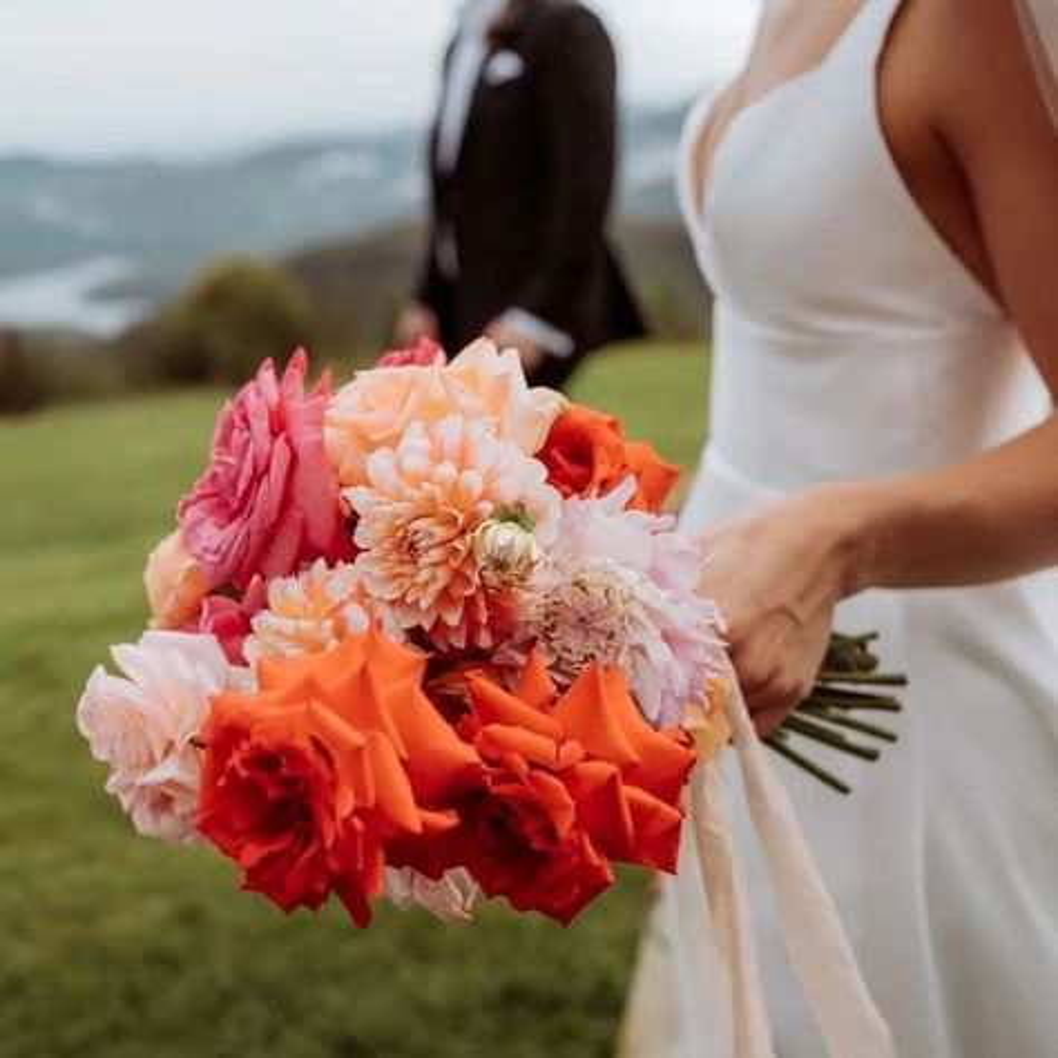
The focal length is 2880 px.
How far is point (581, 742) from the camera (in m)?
1.401
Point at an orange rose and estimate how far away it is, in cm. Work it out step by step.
Position in the image: (331, 773)
Endpoints: (239, 864), (425, 657)
Size in pixels = √((425 − 239)² + (864 − 657)²) = 278 px
True size ≈ 12.8 cm
Depth = focal length × true size / size in pixels = 2880 × 12.8 / 278 = 132.6 cm
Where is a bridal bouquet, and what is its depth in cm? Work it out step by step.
Position in the image: (420, 643)
Endpoints: (92, 677), (862, 643)
Size in pixels = √((862 − 92)² + (677 − 643)²) = 771 px
True size ≈ 38.5 cm
Depth = focal length × true size / size in pixels = 2880 × 38.5 / 771 = 143.8 cm
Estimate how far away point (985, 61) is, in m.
1.613
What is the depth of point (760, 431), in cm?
198.6
